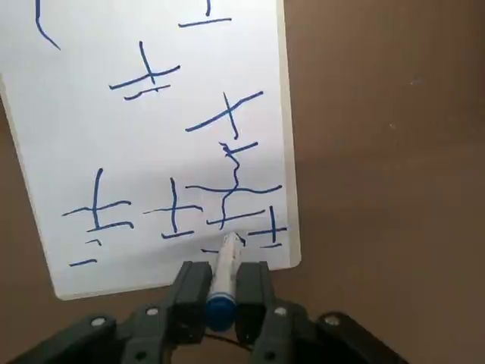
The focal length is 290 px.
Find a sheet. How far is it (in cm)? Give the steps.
Position in the image: (143, 113)
Opposite edges: (17, 151), (292, 131)
Span in pixels = √((292 - 17)² + (151 - 131)²) = 276 px
Actual span ≈ 22.3 cm
Depth = focal length × actual span / span in pixels = 290 × 22.3 / 276 = 23.4 cm
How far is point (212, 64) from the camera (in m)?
0.232
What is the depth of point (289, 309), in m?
0.104
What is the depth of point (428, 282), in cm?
29.6
